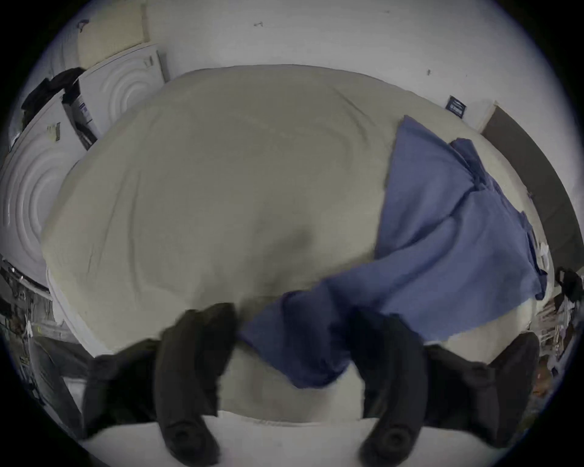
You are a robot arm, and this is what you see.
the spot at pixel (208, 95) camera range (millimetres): 296
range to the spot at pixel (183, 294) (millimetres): 113
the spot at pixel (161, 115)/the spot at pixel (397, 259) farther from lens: spot at pixel (161, 115)
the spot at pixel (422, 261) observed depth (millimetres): 143
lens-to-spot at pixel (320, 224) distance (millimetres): 140
